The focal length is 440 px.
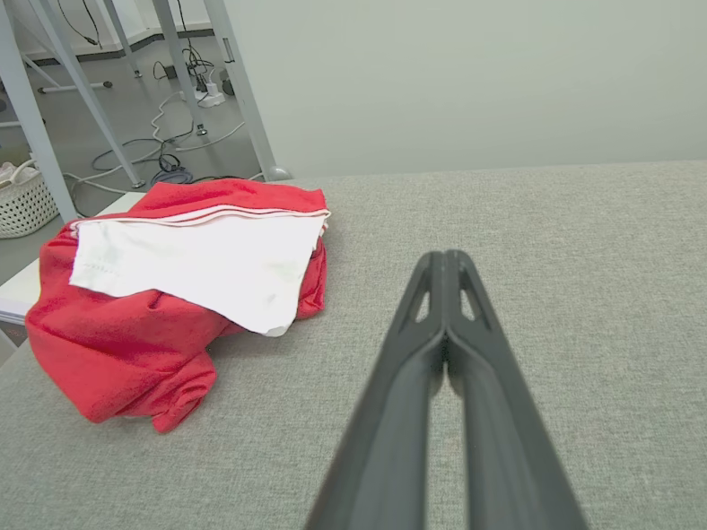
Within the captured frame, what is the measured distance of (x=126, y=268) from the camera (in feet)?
0.900

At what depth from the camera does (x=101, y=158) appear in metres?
1.604

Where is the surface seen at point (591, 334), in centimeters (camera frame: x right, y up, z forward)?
(14.4, -4.3, 24.9)

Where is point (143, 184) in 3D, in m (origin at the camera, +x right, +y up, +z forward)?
(-0.609, 0.240, 1.375)

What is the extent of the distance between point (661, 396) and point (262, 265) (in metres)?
0.246

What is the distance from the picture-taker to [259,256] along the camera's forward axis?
0.985 ft

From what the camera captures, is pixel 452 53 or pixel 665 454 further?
pixel 452 53

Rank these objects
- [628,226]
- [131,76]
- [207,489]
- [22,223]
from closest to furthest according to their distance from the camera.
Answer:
[207,489]
[628,226]
[22,223]
[131,76]

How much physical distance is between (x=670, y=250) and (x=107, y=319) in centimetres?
36.2

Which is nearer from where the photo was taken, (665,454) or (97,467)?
(665,454)

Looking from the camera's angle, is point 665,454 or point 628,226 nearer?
point 665,454

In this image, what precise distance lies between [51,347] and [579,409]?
286 millimetres

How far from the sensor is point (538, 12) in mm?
513

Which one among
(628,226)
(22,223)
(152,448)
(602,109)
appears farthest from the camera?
(22,223)

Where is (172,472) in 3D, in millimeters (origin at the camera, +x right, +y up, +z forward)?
(-94, -110, 255)

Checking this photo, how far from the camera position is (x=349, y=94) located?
654 millimetres

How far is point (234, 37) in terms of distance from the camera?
0.635 meters

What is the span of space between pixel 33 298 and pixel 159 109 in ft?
4.551

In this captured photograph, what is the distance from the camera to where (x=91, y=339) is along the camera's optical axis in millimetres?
261

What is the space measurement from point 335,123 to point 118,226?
467 mm

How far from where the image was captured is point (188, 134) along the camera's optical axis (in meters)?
1.653

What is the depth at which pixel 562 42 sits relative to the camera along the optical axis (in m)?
0.530

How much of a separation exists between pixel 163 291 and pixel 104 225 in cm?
6.0
